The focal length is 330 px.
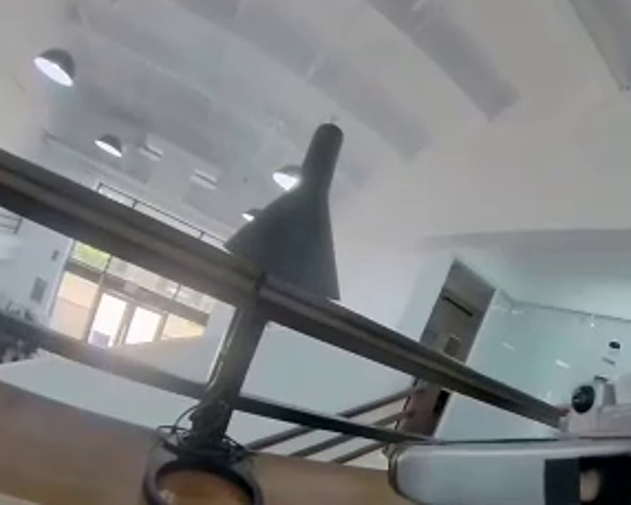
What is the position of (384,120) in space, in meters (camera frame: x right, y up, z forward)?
(0.779, 1.678, 4.243)

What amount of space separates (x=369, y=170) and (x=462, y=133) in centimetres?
173.7

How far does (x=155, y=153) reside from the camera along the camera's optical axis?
598.9cm

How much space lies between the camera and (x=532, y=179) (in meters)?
2.348

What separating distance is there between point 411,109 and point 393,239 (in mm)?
1545

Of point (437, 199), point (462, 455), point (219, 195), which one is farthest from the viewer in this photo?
point (219, 195)

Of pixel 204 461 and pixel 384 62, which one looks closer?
pixel 204 461

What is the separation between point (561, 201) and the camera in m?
1.981

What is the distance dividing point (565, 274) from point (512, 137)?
1598 millimetres

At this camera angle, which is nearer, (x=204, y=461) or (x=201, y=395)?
(x=204, y=461)

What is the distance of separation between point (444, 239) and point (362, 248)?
1.559 m

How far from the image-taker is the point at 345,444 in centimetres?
222.9

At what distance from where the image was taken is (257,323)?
591 mm

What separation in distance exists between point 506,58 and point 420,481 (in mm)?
3625

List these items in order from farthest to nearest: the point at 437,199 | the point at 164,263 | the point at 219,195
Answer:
the point at 219,195 > the point at 437,199 > the point at 164,263

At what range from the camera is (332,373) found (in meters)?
2.412

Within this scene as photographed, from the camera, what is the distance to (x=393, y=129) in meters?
4.304

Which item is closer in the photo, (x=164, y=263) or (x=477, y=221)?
(x=164, y=263)

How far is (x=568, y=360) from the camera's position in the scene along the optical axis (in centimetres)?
280.5

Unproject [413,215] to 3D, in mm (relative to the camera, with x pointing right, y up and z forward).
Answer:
(1071, 455, 3766)

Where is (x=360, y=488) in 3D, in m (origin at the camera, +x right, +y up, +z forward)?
(0.052, -0.390, 0.468)

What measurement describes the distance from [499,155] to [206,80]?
408.9 cm

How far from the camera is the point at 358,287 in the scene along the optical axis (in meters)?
4.370
